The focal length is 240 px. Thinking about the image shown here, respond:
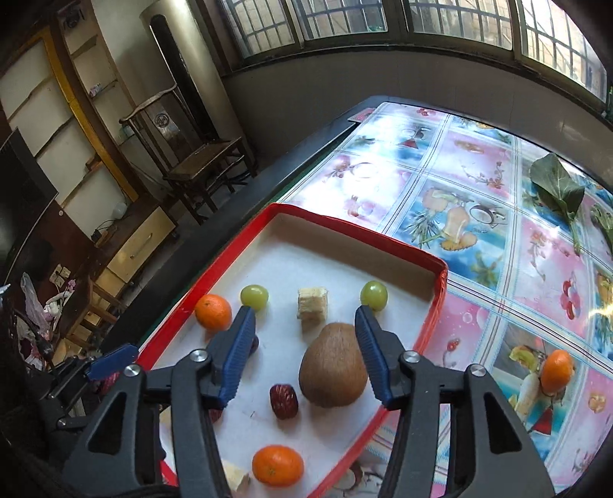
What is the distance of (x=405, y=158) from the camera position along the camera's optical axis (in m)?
0.307

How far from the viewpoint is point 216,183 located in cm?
122.2

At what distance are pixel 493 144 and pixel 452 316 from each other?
0.324 meters

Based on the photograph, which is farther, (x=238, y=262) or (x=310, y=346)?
(x=238, y=262)

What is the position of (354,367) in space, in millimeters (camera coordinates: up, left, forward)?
(-73, -32, 135)

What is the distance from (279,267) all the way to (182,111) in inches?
61.26

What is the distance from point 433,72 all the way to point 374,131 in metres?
0.846

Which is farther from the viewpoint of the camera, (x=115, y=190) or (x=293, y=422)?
(x=115, y=190)

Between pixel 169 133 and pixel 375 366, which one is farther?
pixel 169 133

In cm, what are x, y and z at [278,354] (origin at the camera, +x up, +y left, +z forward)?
(-8.6, 2.1, 18.6)

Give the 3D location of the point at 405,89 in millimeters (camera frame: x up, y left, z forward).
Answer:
(805, -503, 880)

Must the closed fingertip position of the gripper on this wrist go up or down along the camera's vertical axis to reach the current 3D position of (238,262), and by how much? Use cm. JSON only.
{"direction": "up", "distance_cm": 2.6}

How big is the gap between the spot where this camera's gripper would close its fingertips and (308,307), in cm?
5.3

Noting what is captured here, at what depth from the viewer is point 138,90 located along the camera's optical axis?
1101 mm

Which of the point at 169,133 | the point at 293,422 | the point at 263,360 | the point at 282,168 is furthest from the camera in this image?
the point at 169,133

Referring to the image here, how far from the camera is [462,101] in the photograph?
0.737 meters

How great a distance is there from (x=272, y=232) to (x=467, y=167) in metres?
0.294

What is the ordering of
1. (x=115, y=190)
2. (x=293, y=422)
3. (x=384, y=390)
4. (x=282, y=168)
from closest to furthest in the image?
(x=384, y=390) < (x=293, y=422) < (x=282, y=168) < (x=115, y=190)

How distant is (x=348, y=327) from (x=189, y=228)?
1.710 m

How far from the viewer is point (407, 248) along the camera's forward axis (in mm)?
188

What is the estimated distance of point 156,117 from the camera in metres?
1.065

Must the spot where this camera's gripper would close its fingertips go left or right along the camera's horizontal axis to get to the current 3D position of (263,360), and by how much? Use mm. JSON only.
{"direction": "left", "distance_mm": 35}

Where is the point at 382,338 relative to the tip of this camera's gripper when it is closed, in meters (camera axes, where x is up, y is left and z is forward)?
(0.002, -0.031, -0.042)

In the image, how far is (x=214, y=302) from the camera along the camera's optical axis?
0.200 meters

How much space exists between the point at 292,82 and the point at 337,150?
124.0 cm

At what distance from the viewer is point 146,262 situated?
4.602 feet

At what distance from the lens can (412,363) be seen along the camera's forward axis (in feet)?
0.229
